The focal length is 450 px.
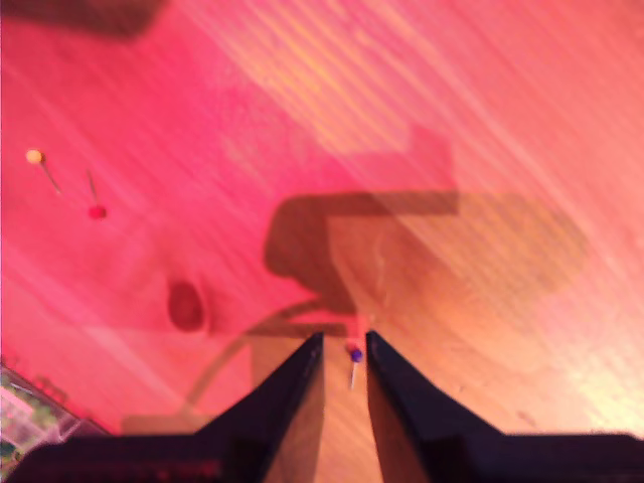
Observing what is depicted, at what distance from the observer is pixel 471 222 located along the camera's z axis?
133 mm

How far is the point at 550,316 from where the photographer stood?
13.7 cm

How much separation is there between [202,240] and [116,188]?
2.9 cm

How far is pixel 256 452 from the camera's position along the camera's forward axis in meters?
0.07

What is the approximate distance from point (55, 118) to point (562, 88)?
0.469 feet

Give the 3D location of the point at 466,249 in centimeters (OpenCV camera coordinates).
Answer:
(4.0, 0.1, 13.4)

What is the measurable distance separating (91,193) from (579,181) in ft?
0.46

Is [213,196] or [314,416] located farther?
[213,196]

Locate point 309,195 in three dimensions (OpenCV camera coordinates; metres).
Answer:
(-0.006, -0.015, 0.133)

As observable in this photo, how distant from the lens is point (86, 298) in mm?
141

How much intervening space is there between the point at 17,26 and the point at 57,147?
0.114 feet

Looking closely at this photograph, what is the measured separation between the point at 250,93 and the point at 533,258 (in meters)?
0.10

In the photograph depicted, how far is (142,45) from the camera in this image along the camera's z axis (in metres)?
0.13

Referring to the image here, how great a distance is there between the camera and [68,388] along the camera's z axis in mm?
147

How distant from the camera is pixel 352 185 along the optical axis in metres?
0.13

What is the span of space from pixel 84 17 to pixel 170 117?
0.04 meters

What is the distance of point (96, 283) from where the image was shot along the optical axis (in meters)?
0.14

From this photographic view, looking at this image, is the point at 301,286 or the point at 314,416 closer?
the point at 314,416

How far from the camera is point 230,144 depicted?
131mm

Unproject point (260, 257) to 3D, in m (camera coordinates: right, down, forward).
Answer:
(-0.021, 0.003, 0.137)

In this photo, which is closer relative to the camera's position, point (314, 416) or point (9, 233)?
point (314, 416)
